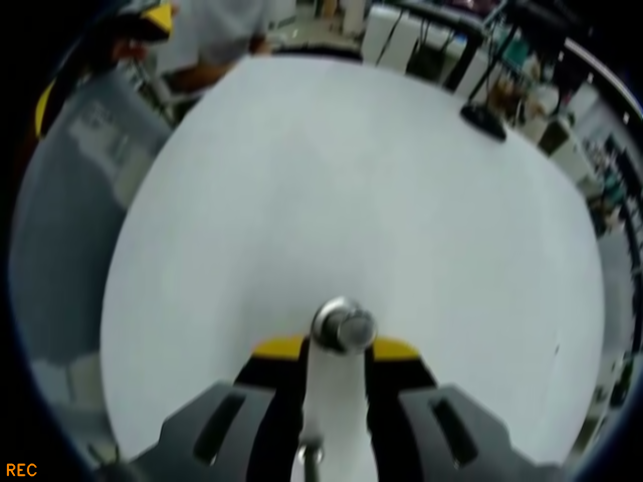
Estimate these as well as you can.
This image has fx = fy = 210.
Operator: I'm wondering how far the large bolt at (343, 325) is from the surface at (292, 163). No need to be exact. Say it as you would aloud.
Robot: Sixteen centimetres.
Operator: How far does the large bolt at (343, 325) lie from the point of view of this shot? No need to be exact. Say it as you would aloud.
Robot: Eight centimetres.
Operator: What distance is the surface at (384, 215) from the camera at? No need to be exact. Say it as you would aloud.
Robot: Eighteen centimetres.
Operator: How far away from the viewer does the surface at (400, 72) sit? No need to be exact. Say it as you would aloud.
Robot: One hundred forty-six centimetres.
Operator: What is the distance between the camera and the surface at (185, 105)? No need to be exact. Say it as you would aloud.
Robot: Forty-four centimetres.
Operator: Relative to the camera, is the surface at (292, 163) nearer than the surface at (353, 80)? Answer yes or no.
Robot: Yes.
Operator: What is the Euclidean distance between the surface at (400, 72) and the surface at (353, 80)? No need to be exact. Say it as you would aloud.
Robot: One hundred ninety-seven centimetres.
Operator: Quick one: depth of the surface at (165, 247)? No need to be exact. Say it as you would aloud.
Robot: Fifteen centimetres.
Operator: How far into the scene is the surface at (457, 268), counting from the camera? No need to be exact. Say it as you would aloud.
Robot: Seventeen centimetres.
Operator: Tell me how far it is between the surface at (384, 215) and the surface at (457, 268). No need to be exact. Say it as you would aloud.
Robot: Eight centimetres.
